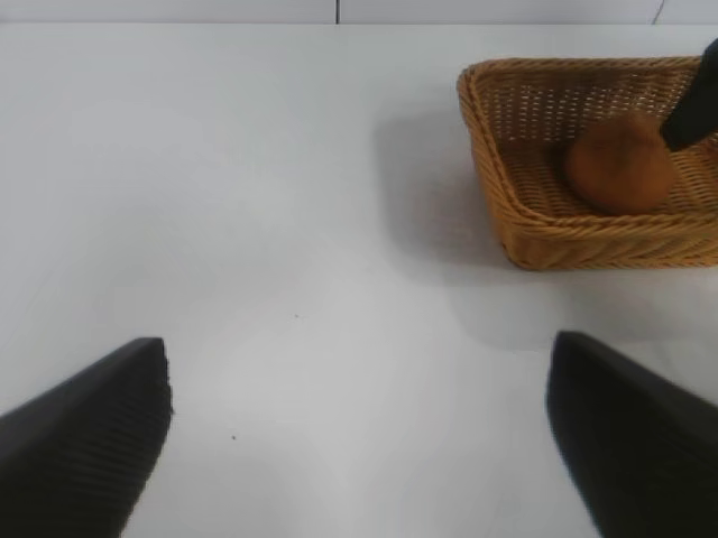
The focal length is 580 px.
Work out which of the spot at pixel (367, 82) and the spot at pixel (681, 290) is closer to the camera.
spot at pixel (681, 290)

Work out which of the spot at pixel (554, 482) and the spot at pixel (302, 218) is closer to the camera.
spot at pixel (554, 482)

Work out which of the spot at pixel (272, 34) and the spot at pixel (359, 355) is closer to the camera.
spot at pixel (359, 355)

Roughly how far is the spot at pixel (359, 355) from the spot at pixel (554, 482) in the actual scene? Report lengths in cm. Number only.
14.7

